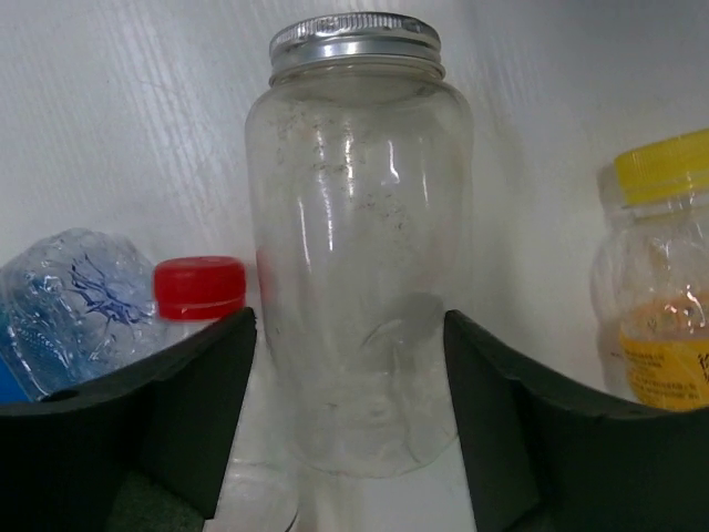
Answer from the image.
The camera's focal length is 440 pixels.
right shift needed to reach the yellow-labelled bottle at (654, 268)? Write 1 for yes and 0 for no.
1
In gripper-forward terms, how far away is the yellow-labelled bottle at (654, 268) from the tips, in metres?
0.011 metres
